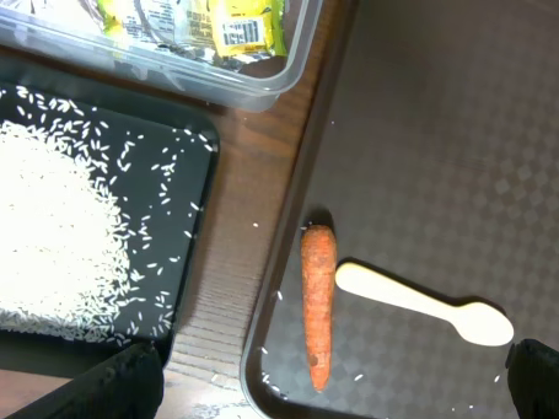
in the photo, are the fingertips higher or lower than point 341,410 In the photo, the fingertips appear higher than point 341,410.
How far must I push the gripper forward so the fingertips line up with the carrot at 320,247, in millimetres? Around 181 millimetres to go.
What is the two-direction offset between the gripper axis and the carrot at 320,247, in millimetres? Go 8 millimetres left and 72 millimetres down.
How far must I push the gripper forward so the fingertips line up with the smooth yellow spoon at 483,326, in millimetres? Around 196 millimetres to go.
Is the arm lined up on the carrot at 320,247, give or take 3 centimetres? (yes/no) No
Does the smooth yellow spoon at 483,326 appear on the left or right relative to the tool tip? Pretty sure it's right.
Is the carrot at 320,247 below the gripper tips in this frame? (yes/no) No.
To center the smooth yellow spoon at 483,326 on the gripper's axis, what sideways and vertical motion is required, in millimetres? Go 130 millimetres right and 158 millimetres down.
